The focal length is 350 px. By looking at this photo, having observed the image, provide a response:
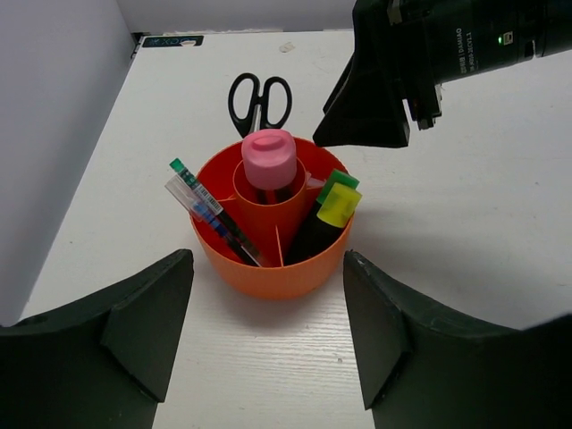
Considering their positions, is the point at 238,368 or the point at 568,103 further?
the point at 568,103

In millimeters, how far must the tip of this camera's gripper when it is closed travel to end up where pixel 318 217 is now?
153

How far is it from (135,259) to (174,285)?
0.961ft

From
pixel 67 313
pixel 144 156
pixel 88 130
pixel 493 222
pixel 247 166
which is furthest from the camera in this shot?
pixel 88 130

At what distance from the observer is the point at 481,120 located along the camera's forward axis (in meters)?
0.487

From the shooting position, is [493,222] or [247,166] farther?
[493,222]

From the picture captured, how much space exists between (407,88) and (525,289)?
10.17 inches

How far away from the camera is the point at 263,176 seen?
268 millimetres

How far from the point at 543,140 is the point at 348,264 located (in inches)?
18.62

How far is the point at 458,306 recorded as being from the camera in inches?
13.60

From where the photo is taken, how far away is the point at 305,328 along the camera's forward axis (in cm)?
34.1

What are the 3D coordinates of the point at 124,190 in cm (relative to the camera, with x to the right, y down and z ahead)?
(-19.8, -3.5, 44.8)

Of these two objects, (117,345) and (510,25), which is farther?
(510,25)

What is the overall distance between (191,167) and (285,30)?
380 millimetres

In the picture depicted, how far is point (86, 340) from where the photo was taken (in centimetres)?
7.1

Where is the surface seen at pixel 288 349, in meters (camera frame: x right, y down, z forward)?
(0.009, 0.125, 0.331)

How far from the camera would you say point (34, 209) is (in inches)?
16.79

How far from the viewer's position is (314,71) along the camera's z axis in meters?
0.566

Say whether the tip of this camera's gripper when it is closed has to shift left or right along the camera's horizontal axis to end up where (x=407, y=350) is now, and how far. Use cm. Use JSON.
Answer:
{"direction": "right", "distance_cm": 3.3}

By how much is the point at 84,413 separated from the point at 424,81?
23.6cm

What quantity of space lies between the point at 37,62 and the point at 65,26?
0.300ft

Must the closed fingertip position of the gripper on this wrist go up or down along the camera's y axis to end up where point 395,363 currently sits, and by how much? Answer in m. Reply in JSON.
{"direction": "down", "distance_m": 0.017}

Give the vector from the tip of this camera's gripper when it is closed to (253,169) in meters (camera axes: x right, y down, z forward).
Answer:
(-0.014, -0.054, 0.117)

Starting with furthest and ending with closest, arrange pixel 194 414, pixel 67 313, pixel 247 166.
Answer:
pixel 194 414
pixel 247 166
pixel 67 313

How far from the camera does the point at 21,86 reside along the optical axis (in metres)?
0.412

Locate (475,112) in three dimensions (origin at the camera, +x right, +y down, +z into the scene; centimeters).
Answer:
(28.1, -15.1, 49.7)

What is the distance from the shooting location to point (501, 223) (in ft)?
1.295
